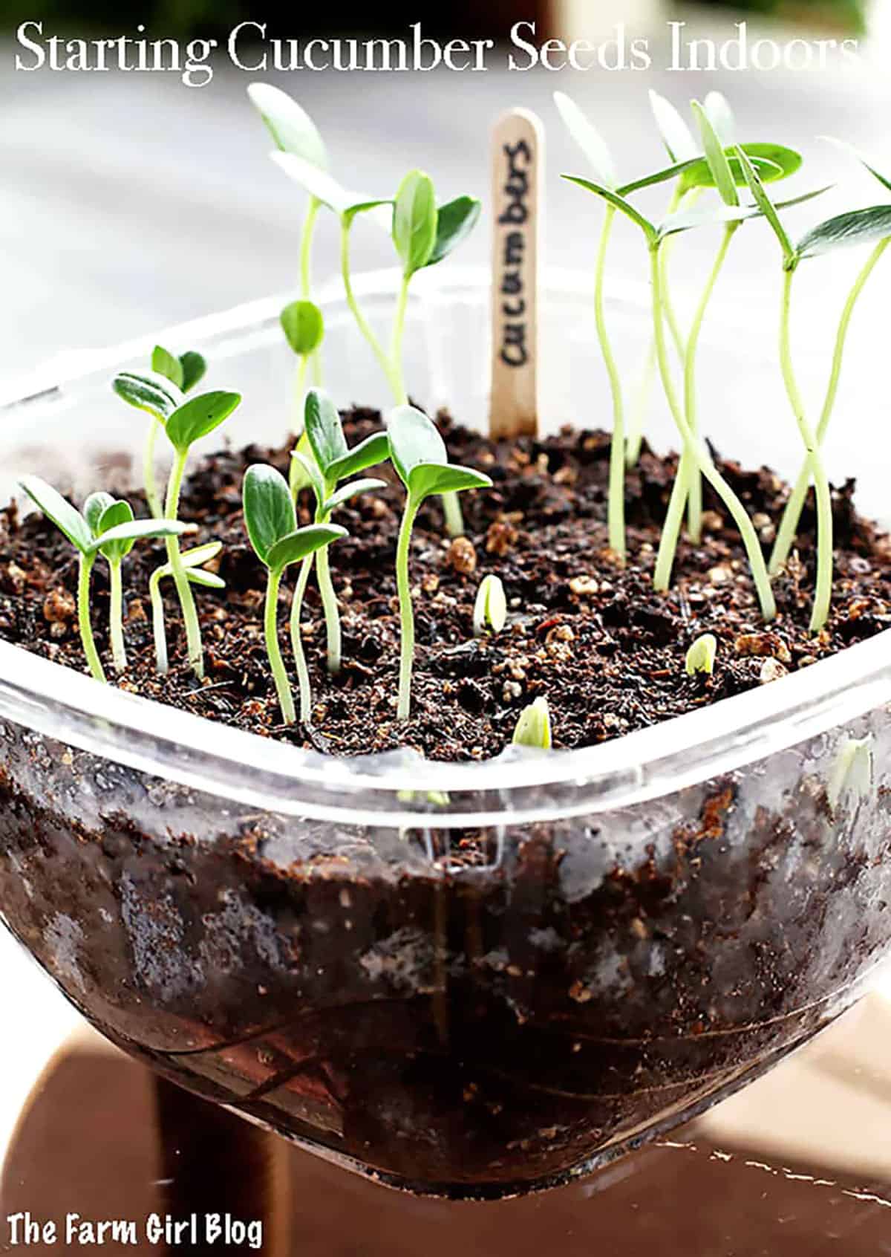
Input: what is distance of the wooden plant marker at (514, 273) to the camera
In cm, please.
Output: 64.5
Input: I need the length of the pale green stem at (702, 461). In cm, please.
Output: 8.0
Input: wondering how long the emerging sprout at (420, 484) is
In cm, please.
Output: 5.4
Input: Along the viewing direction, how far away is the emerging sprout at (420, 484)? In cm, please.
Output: 48.7
